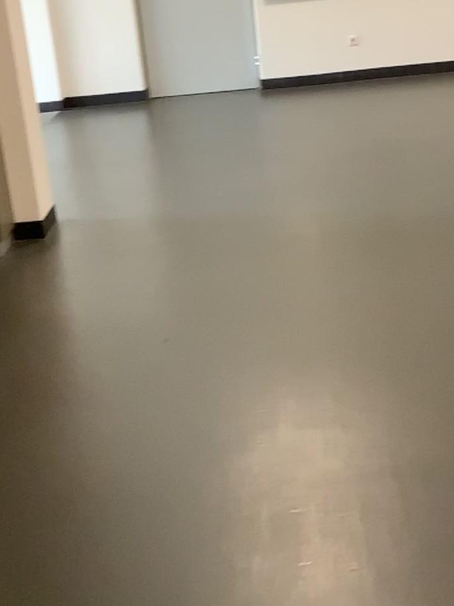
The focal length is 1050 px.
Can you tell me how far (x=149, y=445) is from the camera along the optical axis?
3.28 meters

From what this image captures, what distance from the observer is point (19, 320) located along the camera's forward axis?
4.36 metres

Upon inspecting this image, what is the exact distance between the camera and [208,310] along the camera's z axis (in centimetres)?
428

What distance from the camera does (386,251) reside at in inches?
186

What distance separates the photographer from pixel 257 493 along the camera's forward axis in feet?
9.74

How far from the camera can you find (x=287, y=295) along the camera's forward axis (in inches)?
171

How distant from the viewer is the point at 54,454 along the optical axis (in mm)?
3277

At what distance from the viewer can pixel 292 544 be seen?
8.99 feet
